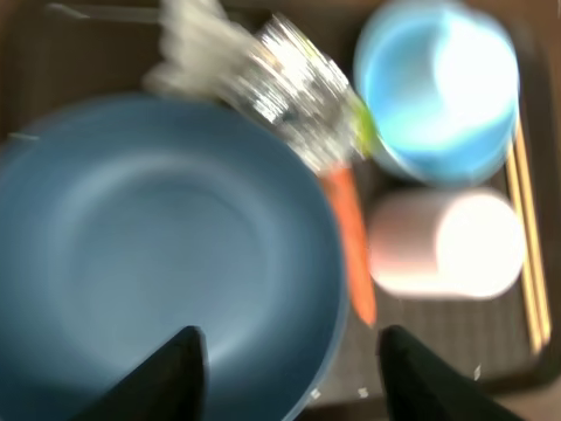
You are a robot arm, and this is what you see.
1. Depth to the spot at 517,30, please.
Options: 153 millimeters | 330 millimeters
330 millimeters
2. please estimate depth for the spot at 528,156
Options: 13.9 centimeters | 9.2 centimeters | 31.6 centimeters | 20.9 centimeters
31.6 centimeters
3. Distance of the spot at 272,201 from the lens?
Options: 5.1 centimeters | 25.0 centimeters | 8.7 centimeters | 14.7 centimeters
25.0 centimeters
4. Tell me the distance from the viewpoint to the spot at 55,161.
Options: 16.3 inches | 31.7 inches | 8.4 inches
8.4 inches
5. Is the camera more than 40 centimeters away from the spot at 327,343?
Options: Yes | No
No
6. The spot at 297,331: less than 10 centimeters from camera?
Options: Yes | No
No
